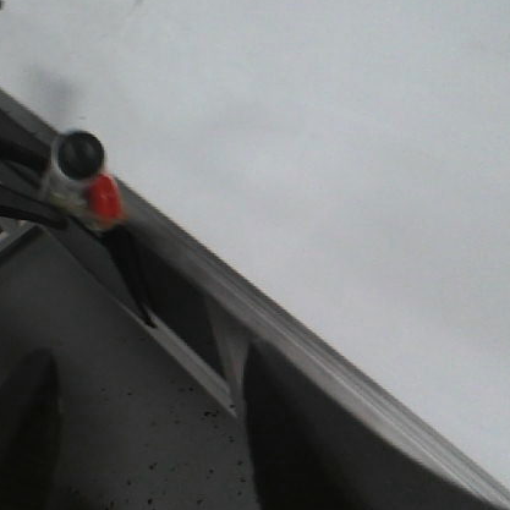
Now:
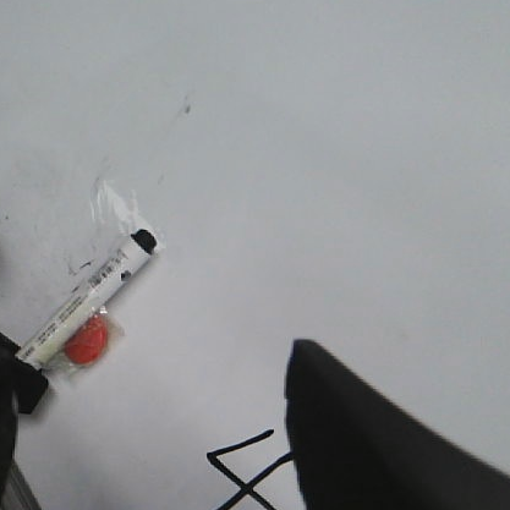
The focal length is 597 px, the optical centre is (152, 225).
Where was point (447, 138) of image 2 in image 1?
out of view
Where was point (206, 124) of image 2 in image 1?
out of view
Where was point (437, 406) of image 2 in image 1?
out of view
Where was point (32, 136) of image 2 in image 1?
out of view
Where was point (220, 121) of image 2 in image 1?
out of view
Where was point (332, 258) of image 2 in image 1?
out of view
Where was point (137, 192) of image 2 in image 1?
out of view
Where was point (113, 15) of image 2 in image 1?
out of view
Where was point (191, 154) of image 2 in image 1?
out of view
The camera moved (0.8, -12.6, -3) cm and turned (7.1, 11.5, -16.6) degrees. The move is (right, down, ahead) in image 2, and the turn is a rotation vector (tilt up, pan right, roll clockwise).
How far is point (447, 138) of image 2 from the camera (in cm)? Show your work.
Same point in image 1: out of view, so can't triangulate
Estimated depth ≈ 28.0 cm
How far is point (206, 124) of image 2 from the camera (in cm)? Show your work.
Same point in image 1: out of view, so can't triangulate
Estimated depth ≈ 34.5 cm
